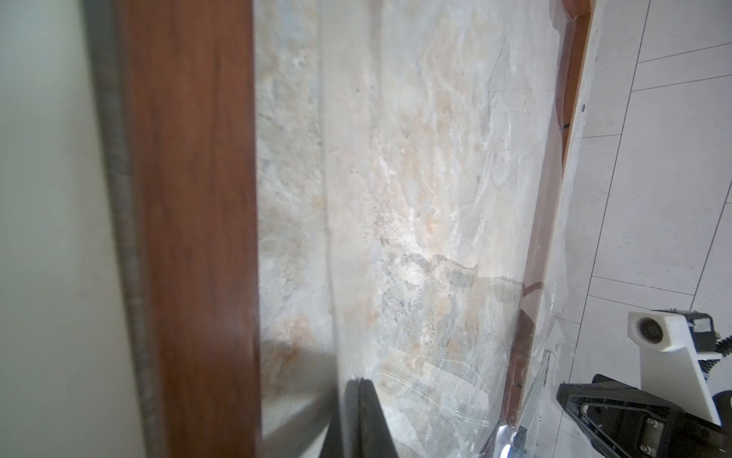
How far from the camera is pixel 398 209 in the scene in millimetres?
104

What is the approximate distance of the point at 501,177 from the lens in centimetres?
18.3

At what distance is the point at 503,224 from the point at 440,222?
0.347 ft

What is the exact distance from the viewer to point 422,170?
112 millimetres

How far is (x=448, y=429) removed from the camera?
7.32 inches

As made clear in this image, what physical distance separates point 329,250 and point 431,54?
3.39 inches

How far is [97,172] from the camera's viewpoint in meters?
0.04

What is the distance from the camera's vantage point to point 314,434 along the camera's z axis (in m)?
0.08

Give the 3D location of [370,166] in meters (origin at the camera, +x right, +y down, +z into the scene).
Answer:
(0.005, -0.024, 0.088)

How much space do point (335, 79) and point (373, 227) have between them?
0.05 meters

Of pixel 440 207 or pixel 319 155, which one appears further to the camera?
pixel 440 207

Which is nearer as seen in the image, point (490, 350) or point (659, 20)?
point (490, 350)

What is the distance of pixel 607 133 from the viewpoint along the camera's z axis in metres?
0.45

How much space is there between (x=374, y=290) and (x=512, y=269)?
205mm

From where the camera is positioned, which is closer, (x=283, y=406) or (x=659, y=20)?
(x=283, y=406)

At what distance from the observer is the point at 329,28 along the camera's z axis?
0.07 metres

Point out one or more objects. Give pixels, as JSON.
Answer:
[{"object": "clear sheet", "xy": [435, 237]}]

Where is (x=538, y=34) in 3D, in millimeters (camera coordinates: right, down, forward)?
(135, -142, 186)
